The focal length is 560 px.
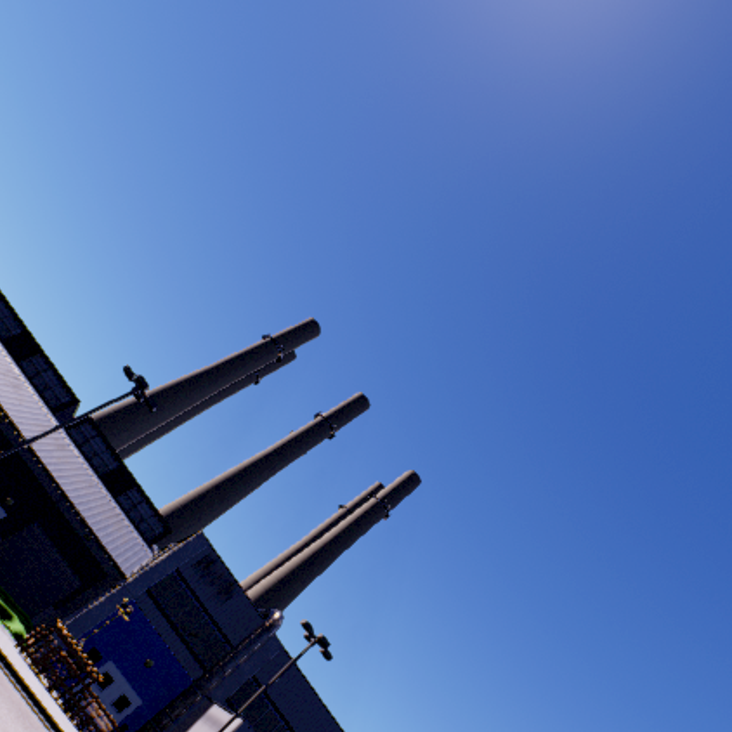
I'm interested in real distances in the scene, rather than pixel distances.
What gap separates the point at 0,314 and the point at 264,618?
2966cm

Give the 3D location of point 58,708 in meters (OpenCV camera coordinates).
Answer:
(-11.95, 13.63, 21.80)

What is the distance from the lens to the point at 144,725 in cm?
2903

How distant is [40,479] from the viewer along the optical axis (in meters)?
38.6

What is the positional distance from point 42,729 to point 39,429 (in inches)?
900

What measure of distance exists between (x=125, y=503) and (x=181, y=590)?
12.5 m

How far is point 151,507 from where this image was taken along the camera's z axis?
4365cm

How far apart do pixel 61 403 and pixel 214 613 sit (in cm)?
2079

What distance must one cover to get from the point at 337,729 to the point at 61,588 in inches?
792

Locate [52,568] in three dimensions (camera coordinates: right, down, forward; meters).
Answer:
(-20.13, 13.52, 37.21)

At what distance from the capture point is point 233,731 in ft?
80.1

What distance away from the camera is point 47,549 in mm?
37513

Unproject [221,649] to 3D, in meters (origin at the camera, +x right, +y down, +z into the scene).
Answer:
(-8.55, 17.34, 32.85)

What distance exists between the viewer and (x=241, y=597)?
3432 cm

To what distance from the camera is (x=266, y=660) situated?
33.4 metres

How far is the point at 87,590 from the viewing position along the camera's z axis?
37143 millimetres

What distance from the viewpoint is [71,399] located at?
44148 millimetres

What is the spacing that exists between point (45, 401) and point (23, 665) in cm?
2558
